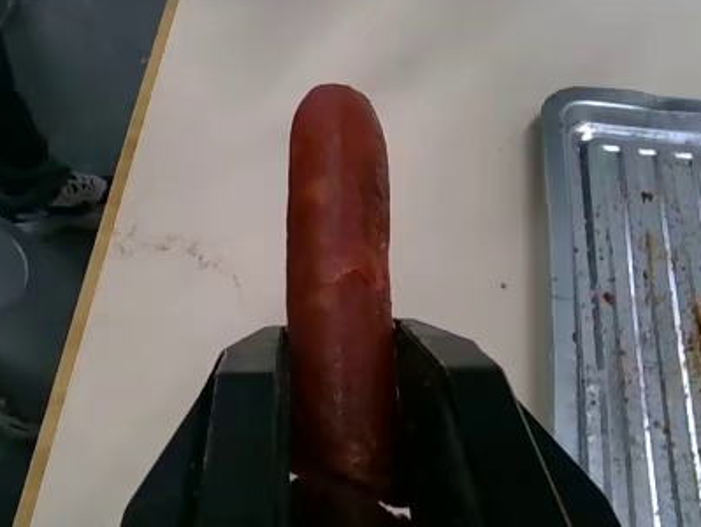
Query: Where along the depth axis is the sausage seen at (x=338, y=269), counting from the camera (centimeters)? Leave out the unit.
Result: 9.1
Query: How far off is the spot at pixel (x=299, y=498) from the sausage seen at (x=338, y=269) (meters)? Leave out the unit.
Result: 0.029
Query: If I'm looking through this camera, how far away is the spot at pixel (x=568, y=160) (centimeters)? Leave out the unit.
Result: 24.6
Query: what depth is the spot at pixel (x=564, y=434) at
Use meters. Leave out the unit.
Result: 0.193
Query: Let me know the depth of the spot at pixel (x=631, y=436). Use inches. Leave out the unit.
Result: 7.7
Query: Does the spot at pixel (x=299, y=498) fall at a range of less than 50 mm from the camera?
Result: No.
